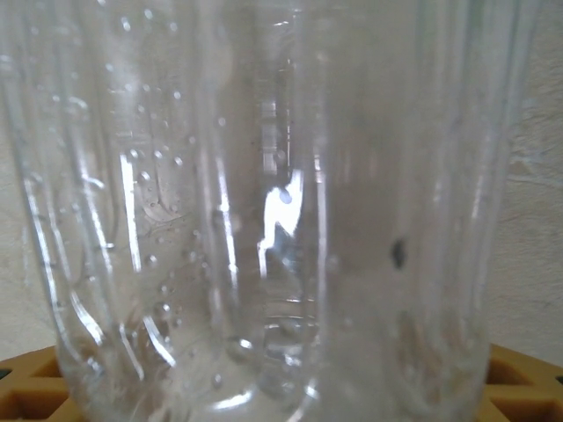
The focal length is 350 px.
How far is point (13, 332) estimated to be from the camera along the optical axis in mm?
121

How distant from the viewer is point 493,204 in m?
0.08

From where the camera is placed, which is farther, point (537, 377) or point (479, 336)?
point (479, 336)

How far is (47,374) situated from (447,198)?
94mm

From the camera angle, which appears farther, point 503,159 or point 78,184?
point 78,184

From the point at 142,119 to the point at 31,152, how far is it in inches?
1.49

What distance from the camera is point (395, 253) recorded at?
0.09 m

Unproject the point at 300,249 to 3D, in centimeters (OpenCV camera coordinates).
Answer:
(0.6, 1.1, 9.5)

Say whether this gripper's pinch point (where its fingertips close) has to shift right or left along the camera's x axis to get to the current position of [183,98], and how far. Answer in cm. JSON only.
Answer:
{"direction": "left", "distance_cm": 2.5}

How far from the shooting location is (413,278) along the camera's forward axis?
93mm

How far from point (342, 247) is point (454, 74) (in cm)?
4.9

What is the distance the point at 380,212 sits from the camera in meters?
0.09

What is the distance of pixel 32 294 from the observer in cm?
11.5

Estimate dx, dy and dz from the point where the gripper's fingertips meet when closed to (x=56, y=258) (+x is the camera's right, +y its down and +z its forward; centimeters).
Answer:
(-7.2, -1.8, 1.5)

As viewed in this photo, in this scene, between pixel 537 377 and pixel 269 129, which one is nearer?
pixel 537 377

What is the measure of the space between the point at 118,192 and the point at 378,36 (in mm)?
80

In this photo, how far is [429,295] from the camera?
0.09 m

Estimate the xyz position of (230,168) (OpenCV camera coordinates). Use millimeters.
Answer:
(-13, -11, 92)

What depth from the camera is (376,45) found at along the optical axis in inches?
3.11

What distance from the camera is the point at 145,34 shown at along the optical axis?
87 millimetres

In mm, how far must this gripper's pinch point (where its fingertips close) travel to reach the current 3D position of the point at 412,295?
37

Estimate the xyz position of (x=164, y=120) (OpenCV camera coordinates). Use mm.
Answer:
(-30, -23, 91)

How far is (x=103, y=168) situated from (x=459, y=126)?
0.10 metres

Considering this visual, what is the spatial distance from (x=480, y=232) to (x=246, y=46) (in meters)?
0.07

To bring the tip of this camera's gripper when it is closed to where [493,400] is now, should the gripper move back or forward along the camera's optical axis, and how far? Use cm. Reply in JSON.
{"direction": "back", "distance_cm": 3.7}
